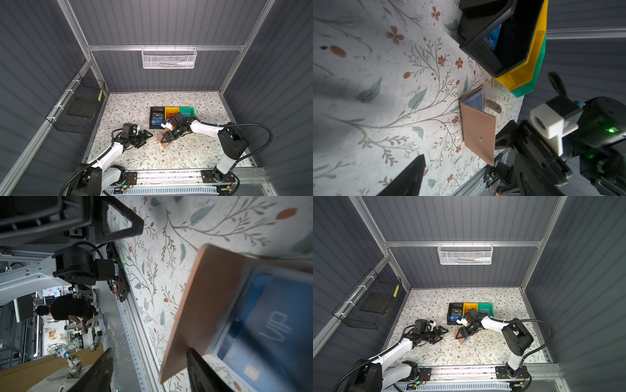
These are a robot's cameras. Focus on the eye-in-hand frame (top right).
Query: What distance along the pointing axis separates the jaws from the tan card holder at (478,129)?
A) 15.6cm
B) 9.1cm
Result: B) 9.1cm
Query: From the jaws, how far left or right is the tan card holder at (478,129)?
Result: 1.8cm to the right
